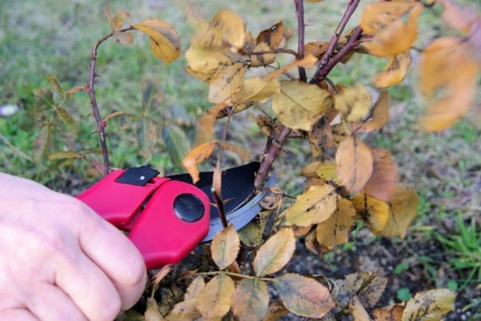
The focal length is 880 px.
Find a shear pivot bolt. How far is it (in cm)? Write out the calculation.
Position in the image: (188, 207)
Endpoints: (173, 200), (203, 215)
Apparent size = √((203 − 173)² + (215 − 200)²) = 34 px
Actual size ≈ 2.1 cm
Distance = focal length × actual size / apparent size = 880 × 2.1 / 34 = 54.4 cm
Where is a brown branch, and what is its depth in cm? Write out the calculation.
Position in the image: (95, 105)
Endpoints: (98, 40), (104, 174)
Apparent size = √((104 − 98)² + (174 − 40)²) = 134 px
Actual size ≈ 9.2 cm
Distance = focal length × actual size / apparent size = 880 × 9.2 / 134 = 60.4 cm
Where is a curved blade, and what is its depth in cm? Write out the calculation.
Position in the image: (240, 213)
Endpoints: (201, 242), (277, 177)
Apparent size = √((277 − 201)² + (242 − 177)²) = 100 px
Actual size ≈ 6.3 cm
Distance = focal length × actual size / apparent size = 880 × 6.3 / 100 = 55.4 cm
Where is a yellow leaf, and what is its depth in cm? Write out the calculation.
Position in the image: (448, 80)
Endpoints: (443, 129), (451, 37)
Apparent size = √((451 − 443)² + (129 − 37)²) = 92 px
Actual size ≈ 4.0 cm
Distance = focal length × actual size / apparent size = 880 × 4.0 / 92 = 38.3 cm
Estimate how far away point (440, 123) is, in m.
0.38
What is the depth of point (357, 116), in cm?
48.1
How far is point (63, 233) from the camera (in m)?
0.48
